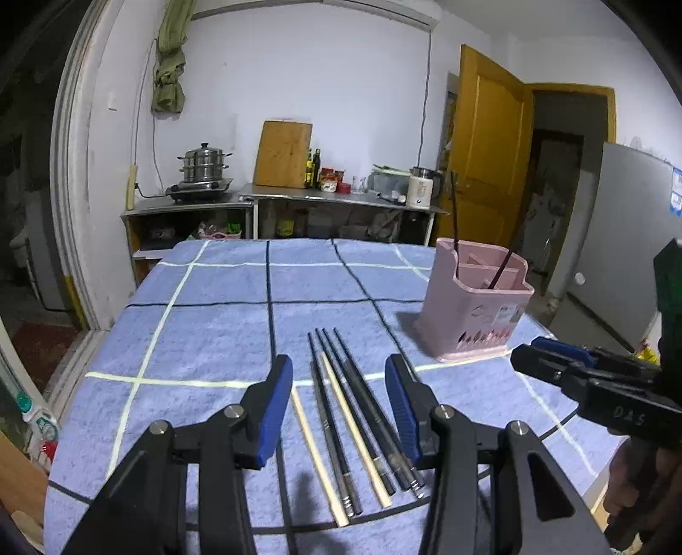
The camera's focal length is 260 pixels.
What is the depth value of the chopsticks seen at (352, 425)? -> about 9.0 in
What's the camera's distance to point (273, 201)? -> about 57.3 in
So how far away from us is point (472, 107) in this picture? -> about 47.0 in
